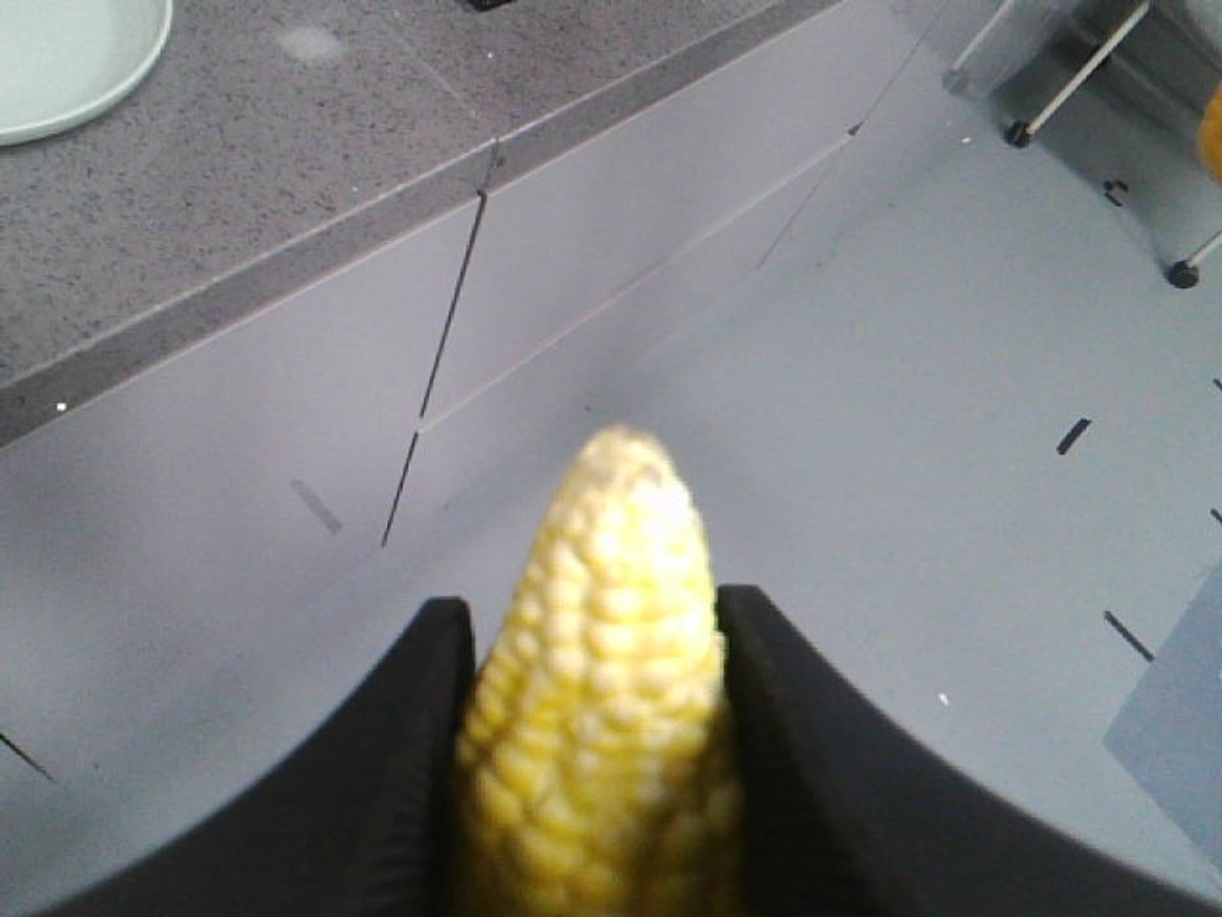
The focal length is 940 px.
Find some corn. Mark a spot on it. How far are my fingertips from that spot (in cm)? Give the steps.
Where the fingertips would meet: pixel (592, 648), depth ≈ 12.0 cm
Corn: pixel (596, 778), depth ≈ 8.3 cm
Forward = object depth − fingertip depth = 8.3 − 12.0 = -3.7 cm
Right of the fingertips ≈ 0.0 cm
Down from the fingertips ≈ 0.2 cm
Total distance = √(forward² + right² + down²) = √((-3.7)² + 0.0² + 0.2²) = 3.7 cm
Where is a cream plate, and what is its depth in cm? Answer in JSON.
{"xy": [73, 56], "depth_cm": 47.9}
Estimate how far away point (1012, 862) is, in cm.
6.3
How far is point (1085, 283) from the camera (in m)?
2.03
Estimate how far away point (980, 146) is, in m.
2.15
